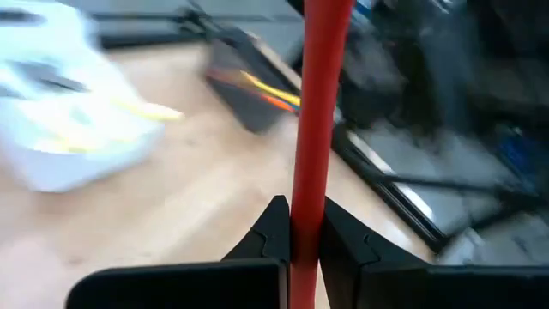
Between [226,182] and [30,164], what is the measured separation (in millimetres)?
228

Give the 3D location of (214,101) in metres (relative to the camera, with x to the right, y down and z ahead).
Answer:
(-0.114, -0.103, 0.515)

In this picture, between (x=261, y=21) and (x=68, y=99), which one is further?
(x=261, y=21)

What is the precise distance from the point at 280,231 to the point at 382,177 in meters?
0.632

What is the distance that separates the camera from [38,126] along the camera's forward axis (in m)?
0.231

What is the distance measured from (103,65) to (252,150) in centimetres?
25.2

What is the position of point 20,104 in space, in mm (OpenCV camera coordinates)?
(-222, -46, 238)

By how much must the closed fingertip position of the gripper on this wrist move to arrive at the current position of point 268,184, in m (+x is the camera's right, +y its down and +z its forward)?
(-0.023, 0.027, 0.357)

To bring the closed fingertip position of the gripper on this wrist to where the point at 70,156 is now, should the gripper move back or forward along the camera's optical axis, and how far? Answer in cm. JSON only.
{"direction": "forward", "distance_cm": 12.5}

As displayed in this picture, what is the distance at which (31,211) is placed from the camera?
256 millimetres

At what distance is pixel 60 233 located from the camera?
259mm

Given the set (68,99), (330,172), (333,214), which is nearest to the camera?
(333,214)

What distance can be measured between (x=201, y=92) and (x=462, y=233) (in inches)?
25.00

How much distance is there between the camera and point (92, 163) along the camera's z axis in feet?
0.890

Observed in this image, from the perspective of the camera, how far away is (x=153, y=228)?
31.3 centimetres

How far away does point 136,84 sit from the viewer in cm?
42.8

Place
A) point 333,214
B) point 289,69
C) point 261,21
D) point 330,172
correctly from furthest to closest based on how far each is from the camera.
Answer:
point 261,21 → point 289,69 → point 330,172 → point 333,214

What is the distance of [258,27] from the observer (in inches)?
122.97

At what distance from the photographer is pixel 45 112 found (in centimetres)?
23.9

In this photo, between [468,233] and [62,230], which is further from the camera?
[468,233]

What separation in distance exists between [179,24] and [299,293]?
640 millimetres

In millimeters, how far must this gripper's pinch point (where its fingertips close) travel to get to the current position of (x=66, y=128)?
222

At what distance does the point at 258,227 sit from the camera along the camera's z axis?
0.078 m

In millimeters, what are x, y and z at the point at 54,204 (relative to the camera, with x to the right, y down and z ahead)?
(-218, 46, 269)

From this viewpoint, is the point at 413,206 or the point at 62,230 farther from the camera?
the point at 413,206

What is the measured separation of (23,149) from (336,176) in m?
0.510

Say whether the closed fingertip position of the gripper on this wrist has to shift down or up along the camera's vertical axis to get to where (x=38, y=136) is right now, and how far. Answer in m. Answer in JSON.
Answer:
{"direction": "up", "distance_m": 0.037}
